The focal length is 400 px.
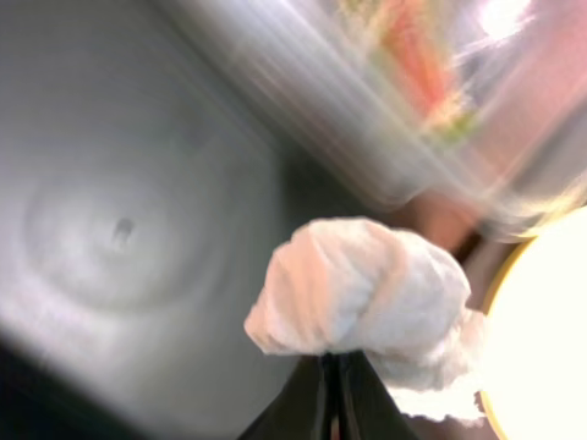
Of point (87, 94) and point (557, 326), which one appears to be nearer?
point (87, 94)

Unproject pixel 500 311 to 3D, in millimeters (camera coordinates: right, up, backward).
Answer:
(132, -58, -241)

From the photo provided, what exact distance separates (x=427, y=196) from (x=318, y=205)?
0.068 m

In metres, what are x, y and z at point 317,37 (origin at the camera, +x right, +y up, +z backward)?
(0.013, 0.097, -0.210)

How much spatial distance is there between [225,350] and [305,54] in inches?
6.55

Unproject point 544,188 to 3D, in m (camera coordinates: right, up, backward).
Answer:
(0.166, 0.021, -0.247)

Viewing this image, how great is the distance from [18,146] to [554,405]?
0.359 m

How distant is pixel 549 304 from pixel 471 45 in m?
0.178

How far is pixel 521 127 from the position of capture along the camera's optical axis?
0.786 ft

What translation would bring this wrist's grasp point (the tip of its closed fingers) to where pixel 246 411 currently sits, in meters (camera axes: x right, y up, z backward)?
(-0.035, -0.076, -0.136)

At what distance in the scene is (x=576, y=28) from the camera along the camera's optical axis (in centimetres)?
23.7

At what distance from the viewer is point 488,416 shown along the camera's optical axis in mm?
250

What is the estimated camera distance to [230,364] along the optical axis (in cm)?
22.6

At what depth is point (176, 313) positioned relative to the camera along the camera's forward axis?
0.712ft

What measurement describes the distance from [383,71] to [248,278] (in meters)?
0.137

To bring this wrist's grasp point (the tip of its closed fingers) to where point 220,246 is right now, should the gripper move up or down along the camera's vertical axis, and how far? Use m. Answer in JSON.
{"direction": "up", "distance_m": 0.020}

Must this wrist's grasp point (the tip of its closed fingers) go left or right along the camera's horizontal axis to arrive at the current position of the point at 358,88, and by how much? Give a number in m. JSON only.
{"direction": "right", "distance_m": 0.029}

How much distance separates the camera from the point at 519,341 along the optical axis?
248mm

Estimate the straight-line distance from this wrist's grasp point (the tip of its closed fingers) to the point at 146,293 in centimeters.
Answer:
14.5

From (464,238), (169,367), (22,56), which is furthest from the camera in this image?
(464,238)

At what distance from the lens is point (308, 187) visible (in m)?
0.221

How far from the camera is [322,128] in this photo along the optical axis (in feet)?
0.713

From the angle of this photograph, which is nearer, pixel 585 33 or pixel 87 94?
pixel 87 94

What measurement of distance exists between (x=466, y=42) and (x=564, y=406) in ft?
0.848

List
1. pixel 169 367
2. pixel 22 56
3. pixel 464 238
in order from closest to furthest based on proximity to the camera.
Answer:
pixel 22 56, pixel 169 367, pixel 464 238

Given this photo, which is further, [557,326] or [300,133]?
[557,326]

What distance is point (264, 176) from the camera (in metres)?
0.216
